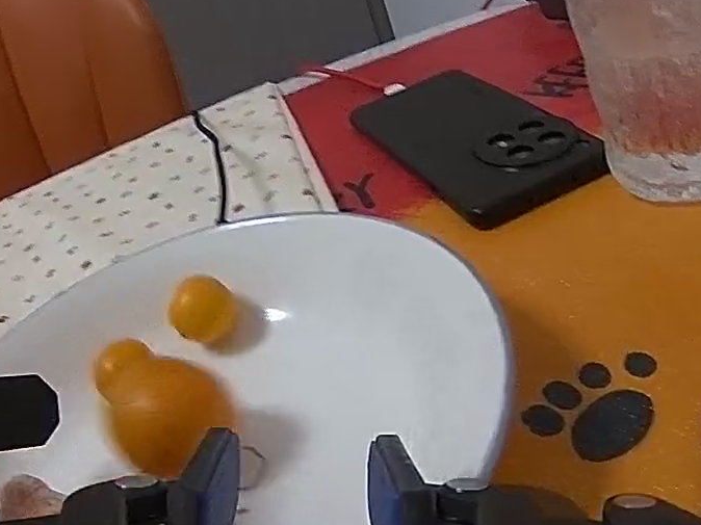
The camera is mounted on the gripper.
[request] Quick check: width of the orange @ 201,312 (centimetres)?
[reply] I'd say 2.5 cm.
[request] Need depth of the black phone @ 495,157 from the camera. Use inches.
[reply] Somewhere near 13.6 in.
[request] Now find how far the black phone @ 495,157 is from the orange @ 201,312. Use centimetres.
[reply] Somewhere around 15.5 cm.
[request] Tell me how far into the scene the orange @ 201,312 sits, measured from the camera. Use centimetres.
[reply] I'd say 28.6 cm.
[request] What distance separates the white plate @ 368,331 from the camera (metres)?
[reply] Close to 0.256 m.
